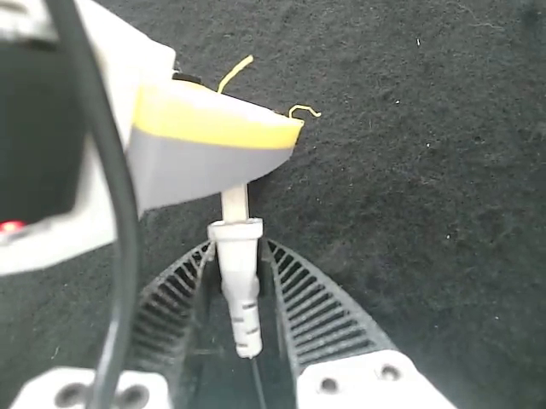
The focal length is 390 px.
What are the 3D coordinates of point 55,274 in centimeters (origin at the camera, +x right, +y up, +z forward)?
(-9.9, -3.6, 18.2)

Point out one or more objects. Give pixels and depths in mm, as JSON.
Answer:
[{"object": "white two-prong plug", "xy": [239, 290], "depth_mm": 120}]

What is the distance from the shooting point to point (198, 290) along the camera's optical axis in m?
0.104

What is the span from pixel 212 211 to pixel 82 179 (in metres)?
0.110

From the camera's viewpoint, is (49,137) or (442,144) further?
(442,144)

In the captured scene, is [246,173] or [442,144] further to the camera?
[442,144]

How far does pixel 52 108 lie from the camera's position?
0.228 feet

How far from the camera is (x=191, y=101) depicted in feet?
0.289

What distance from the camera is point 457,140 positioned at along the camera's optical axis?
7.43 inches

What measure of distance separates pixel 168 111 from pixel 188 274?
1.93 inches

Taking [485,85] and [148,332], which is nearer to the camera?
[148,332]

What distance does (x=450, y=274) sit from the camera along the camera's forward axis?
0.166 m

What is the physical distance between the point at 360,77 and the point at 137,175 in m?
0.156

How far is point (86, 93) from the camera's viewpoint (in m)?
0.071

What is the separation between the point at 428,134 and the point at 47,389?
0.598 ft

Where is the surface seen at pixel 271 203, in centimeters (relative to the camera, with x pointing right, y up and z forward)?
(0.2, -0.2, 18.6)

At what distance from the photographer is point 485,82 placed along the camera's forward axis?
0.199 meters

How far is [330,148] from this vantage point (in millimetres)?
194
